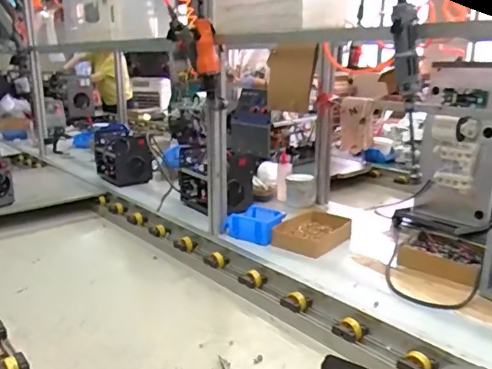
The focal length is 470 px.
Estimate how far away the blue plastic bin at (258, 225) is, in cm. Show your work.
Endpoints: (224, 228), (285, 214)
Real span ≈ 17.8 cm
Span in pixels = √((285 - 224)² + (228 - 214)²) = 63 px
Depth = focal length · real span / span in pixels = 470 · 17.8 / 63 = 132.8 cm
